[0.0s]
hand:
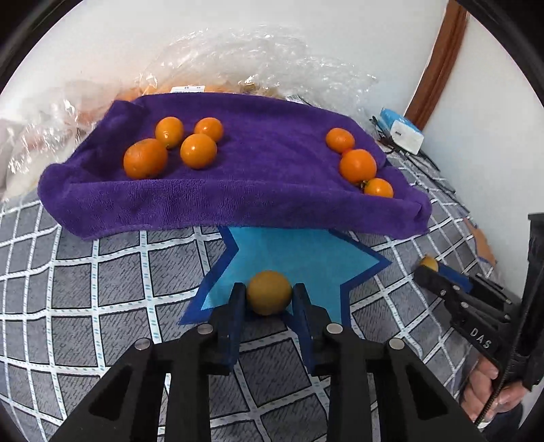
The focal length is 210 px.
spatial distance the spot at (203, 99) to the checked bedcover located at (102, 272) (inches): 9.7
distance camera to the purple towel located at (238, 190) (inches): 5.1
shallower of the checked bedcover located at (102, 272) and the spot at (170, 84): checked bedcover located at (102, 272)
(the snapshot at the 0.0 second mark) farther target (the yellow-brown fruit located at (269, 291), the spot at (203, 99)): spot at (203, 99)
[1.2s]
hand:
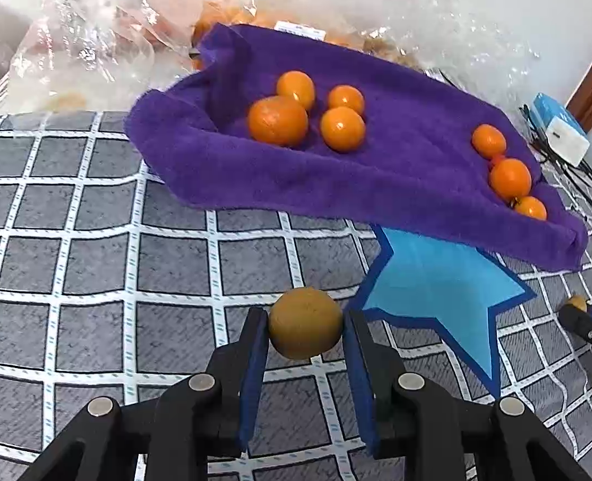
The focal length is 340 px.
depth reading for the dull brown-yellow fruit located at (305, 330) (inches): 4.3
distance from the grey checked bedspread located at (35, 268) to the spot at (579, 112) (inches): 34.6
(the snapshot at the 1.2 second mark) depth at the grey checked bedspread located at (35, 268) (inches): 5.4
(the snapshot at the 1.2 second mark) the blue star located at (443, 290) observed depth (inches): 7.8
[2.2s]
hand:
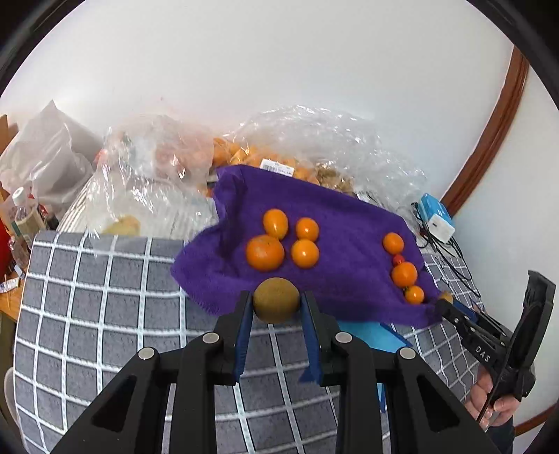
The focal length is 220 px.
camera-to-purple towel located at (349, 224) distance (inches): 13.9
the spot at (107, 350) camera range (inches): 5.0
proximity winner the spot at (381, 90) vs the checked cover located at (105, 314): checked cover located at (105, 314)
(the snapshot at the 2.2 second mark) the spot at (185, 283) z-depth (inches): 6.4
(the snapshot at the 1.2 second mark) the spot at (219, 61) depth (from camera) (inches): 8.9
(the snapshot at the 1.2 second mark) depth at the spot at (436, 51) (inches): 14.2
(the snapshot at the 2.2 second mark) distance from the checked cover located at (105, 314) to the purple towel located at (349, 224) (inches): 14.4
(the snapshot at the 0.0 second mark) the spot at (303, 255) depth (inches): 6.0
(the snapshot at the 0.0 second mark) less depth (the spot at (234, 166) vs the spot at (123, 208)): spot at (123, 208)
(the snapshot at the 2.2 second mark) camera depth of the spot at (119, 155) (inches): 8.2
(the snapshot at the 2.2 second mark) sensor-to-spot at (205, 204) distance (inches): 11.0
